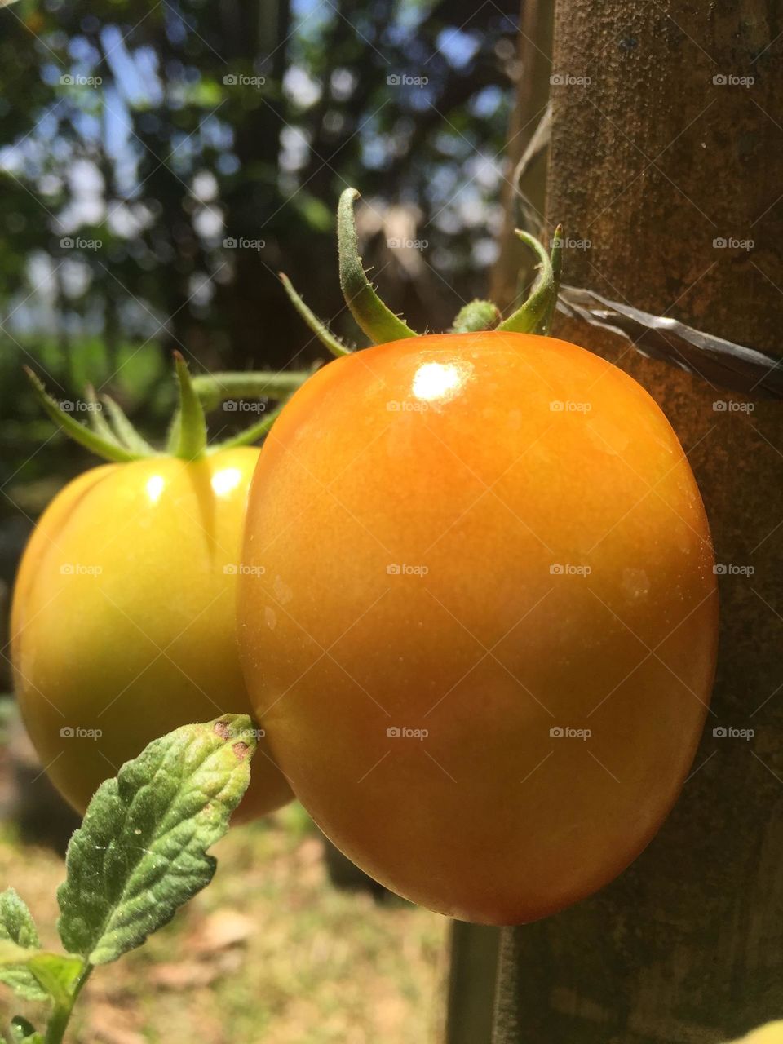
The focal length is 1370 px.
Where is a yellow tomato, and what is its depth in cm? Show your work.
Position in the image: (481, 616)
Endpoints: (448, 336), (515, 921)
Apparent size = √((515 - 448)² + (921 - 336)²) = 589 px
Real size ≈ 6.2 cm
Depth = focal length × real size / apparent size = 1370 × 6.2 / 589 = 14.4 cm
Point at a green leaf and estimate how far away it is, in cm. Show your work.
Position in the image: (152, 838)
Endpoints: (74, 953), (235, 716)
Apparent size = √((235 - 74)² + (953 - 716)²) = 287 px
Real size ≈ 3.1 cm
Depth = focal length × real size / apparent size = 1370 × 3.1 / 287 = 14.8 cm
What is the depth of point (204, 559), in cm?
17.2
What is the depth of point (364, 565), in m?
0.144
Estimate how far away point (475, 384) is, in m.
0.146
